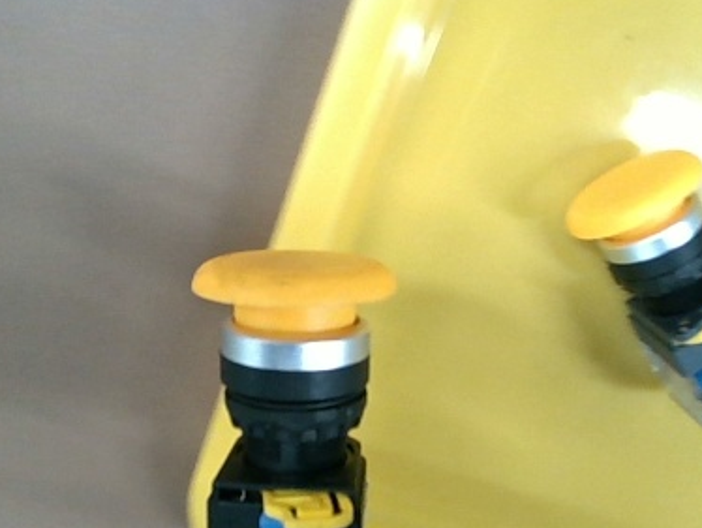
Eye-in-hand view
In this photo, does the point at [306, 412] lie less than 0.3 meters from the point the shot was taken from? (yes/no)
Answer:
yes
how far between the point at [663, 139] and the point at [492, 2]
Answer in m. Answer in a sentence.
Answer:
I get 0.066 meters.
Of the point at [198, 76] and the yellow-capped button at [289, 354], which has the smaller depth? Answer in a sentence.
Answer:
It looks like the yellow-capped button at [289, 354] is nearer.
